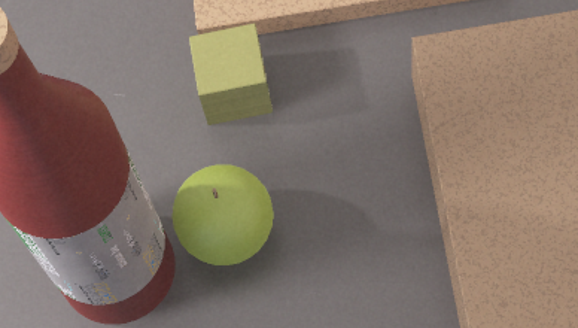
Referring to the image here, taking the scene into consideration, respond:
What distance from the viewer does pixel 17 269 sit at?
83.0 centimetres

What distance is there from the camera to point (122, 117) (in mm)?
869

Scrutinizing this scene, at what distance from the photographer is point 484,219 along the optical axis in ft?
2.506

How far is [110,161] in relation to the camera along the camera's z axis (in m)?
0.648

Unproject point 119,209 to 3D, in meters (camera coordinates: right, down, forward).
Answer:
(-0.090, 0.024, 0.683)

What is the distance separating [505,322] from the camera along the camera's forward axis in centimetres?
73.7

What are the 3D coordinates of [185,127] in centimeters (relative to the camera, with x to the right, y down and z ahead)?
(-6.9, -2.4, 86.2)

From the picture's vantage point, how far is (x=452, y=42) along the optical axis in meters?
0.814

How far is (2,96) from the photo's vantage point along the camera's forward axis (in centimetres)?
57.6

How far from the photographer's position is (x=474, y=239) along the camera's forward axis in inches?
29.89

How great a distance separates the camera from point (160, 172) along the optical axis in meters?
0.850
